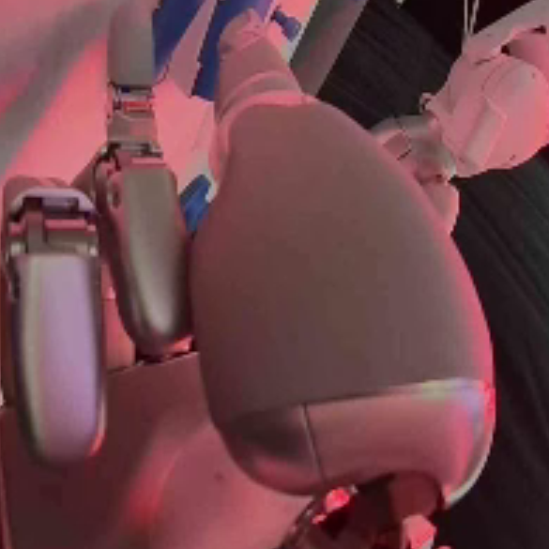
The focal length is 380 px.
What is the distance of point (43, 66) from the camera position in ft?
0.320

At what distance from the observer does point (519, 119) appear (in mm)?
341

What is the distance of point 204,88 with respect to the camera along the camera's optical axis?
16.8 cm

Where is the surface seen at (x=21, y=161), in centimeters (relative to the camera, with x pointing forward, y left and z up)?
(11.8, 9.4, 3.0)

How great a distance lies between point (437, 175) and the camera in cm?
38.5

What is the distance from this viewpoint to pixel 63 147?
13.6 cm

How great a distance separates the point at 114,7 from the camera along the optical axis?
0.355 feet

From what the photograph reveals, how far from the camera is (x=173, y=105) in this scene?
8.05 inches

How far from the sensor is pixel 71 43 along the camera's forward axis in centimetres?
10.2

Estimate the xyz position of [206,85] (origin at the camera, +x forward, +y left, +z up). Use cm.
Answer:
(16.7, 3.1, 7.1)

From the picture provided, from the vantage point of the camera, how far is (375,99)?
152.6 centimetres
